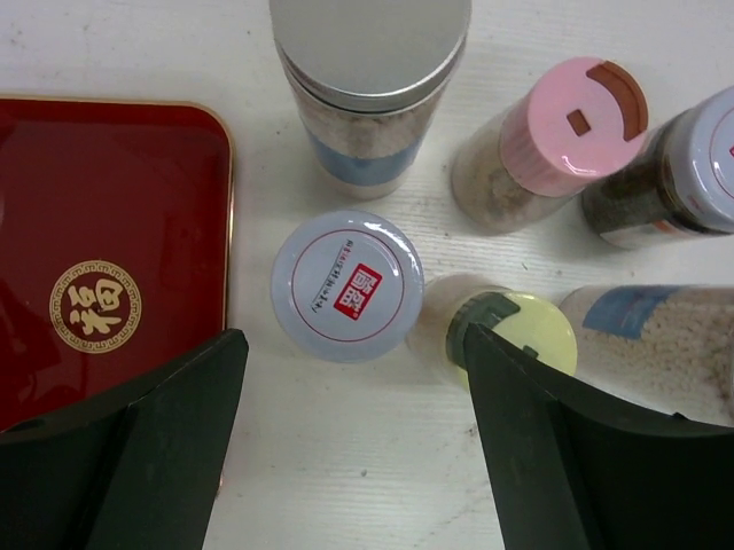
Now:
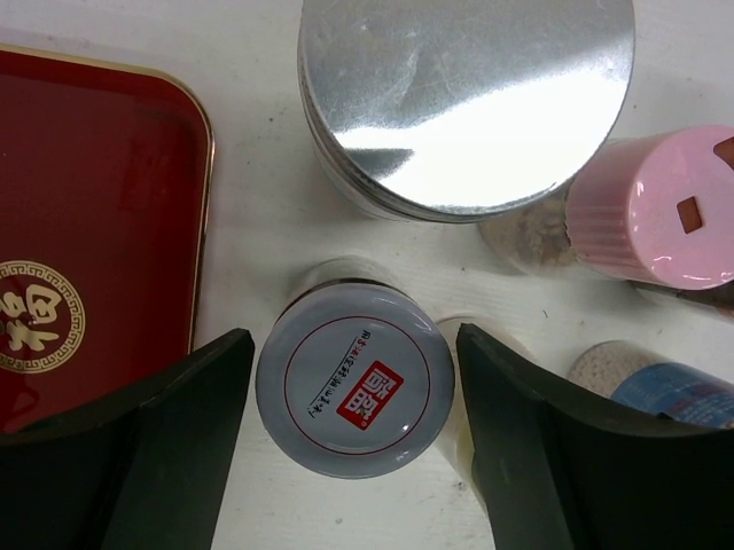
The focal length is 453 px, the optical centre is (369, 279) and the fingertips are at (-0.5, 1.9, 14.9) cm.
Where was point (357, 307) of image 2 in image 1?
[341, 223]
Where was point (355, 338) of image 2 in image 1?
[341, 246]
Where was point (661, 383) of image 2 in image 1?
[618, 297]
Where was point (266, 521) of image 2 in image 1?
[299, 477]
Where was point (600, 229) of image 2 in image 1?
[519, 148]
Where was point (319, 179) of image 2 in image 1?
[318, 171]
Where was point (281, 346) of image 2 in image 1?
[287, 258]
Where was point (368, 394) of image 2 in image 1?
[356, 291]
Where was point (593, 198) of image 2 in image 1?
[512, 128]
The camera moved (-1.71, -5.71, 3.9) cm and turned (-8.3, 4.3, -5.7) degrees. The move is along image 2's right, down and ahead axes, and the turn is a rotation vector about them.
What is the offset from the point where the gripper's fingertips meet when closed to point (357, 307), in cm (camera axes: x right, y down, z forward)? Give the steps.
Match in image 1: (341, 223)
Lens distortion: small
Corrected for the turn = (341, 223) rotated by (8.3, -4.3, 5.7) degrees = (315, 150)
Disparity in y = 150 - 307 = -157 px
Pixels from centre = 150 - 279 = -129 px
Depth = (focal length · move down - pixels from centre · move ahead) / disparity = (453 · (-5.71) - (-129) · 3.9) / (-157) = (-2586.63 - (-503.1)) / (-157) = -2083.53 / (-157) = 13.3 cm
Right of the camera = (x - centre x) · depth / focal length = (357 - 369) · 13.3 / 453 = -0.4 cm
Down from the camera = (y - centre y) · depth / focal length = (307 - 279) · 13.3 / 453 = 0.8 cm
From the fingertips = (right, down, depth) - fingertips = (-0.4, 0.8, 13.3) - (-0.5, 1.9, 14.9) = (0.1, -1.1, -1.6) cm
Between the fingers? no
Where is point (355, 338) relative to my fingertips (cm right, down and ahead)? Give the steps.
Match in image 1: (341, 246)
Lens distortion: small
Corrected for the turn = (341, 246) rotated by (8.3, -4.3, 5.7) degrees = (313, 174)
Disparity in y = 174 - 338 = -164 px
Pixels from centre = 174 - 279 = -105 px
Depth = (focal length · move down - pixels from centre · move ahead) / disparity = (453 · (-5.71) - (-105) · 3.9) / (-164) = (-2586.63 - (-409.5)) / (-164) = -2177.13 / (-164) = 13.3 cm
Right of the camera = (x - centre x) · depth / focal length = (355 - 369) · 13.3 / 453 = -0.4 cm
Down from the camera = (y - centre y) · depth / focal length = (338 - 279) · 13.3 / 453 = 1.7 cm
From the fingertips = (right, down, depth) - fingertips = (-0.4, 1.7, 13.3) - (-0.5, 1.9, 14.9) = (0.1, -0.2, -1.6) cm
Between the fingers? maybe
